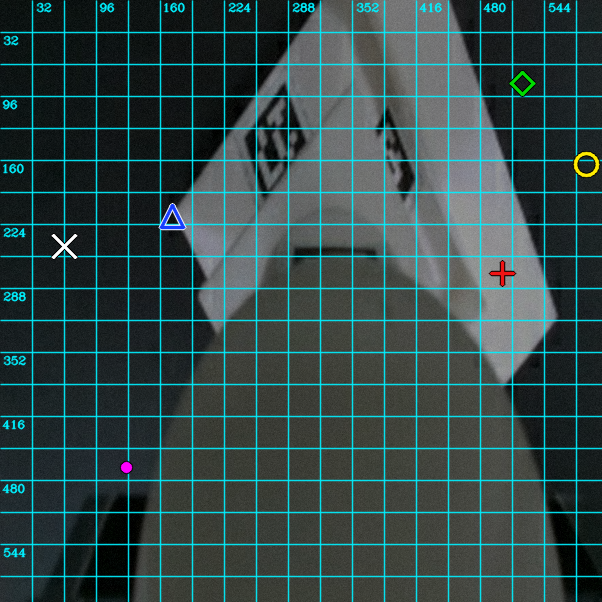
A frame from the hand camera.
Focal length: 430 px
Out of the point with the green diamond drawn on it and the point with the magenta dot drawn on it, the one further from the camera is the point with the magenta dot drawn on it.
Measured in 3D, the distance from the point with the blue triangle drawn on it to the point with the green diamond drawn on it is 148 millimeters.
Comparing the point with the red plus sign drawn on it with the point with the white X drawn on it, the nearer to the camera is the point with the red plus sign drawn on it.
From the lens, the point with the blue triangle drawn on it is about 184 millimeters away.
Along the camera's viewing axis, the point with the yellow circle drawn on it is 181 millimeters out.
